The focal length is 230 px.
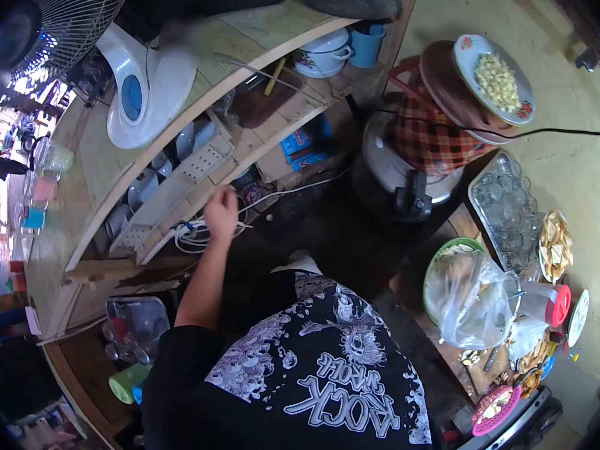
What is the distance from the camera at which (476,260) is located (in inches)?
17.50

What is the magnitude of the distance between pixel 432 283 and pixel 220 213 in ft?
1.72

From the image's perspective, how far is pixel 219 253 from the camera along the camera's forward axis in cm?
45.4

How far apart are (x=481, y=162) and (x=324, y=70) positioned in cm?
59.8

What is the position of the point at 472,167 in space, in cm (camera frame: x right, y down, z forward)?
(55.9, -18.7, 58.0)

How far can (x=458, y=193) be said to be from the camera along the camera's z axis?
0.62 metres

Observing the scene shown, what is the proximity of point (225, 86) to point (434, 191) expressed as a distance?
0.61 meters

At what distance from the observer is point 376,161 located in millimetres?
645

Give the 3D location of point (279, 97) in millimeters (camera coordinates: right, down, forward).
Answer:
(-65, -417, 671)

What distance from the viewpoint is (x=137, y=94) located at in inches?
12.37

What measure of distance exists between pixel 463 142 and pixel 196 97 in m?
0.54

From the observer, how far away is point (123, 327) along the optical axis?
2.024 feet

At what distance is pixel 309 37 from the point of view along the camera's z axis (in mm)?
374

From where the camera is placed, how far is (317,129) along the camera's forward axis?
1.01 meters

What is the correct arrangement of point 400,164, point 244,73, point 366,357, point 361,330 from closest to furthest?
point 366,357, point 361,330, point 244,73, point 400,164

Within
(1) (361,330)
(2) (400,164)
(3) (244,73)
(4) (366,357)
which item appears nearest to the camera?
(4) (366,357)

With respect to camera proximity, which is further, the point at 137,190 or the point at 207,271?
the point at 137,190

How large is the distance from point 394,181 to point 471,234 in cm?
29.4

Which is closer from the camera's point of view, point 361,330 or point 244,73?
point 361,330

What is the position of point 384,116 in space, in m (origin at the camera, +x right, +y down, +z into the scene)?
(0.284, -0.363, 0.676)

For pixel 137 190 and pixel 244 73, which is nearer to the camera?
pixel 244 73

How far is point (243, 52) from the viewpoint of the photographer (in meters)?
0.36

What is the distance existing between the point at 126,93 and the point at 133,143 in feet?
0.38
